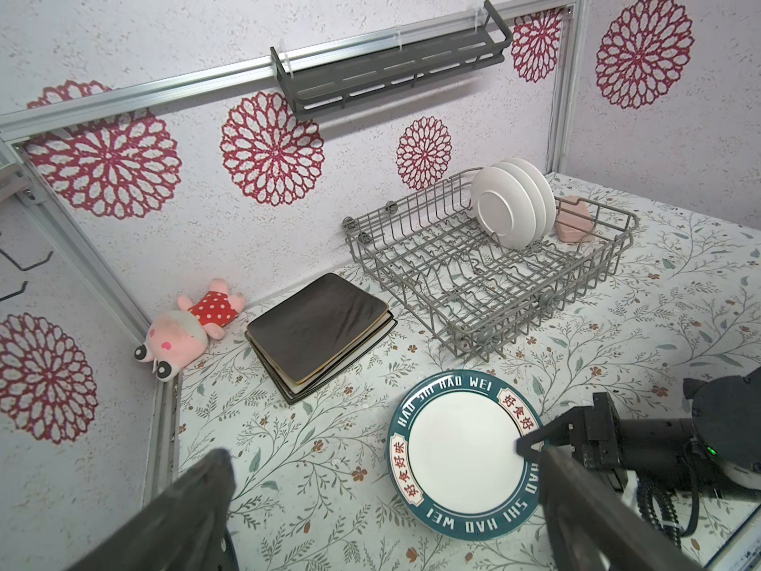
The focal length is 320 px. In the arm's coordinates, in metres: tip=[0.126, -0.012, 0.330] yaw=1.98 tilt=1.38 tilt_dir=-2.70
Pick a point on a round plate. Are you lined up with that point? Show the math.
Round plate: pixel (465, 483)
Going straight down, the gripper lands: below the image
Offset right in the image ≈ 0.040 m
Offset up in the image ≈ 0.121 m
Image right, in the arm's axes = (cos(yaw), sin(yaw)) = (cos(1.98), sin(1.98)) = (-0.398, 0.917)
Image up, in the arm's axes = (-sin(yaw), cos(yaw)) = (-0.917, -0.398)
Move = offset right × image right + offset up × image up = 0.040 × (-0.398, 0.917) + 0.121 × (-0.917, -0.398) = (-0.127, -0.011) m
Target = tip + move = (0.126, -0.012) + (-0.127, -0.011) = (-0.001, -0.023) m
Length of the move = √((-0.127)² + (-0.011)²) = 0.127 m
Lined up (within 0.02 m)? 0.127 ≥ 0.02, so no
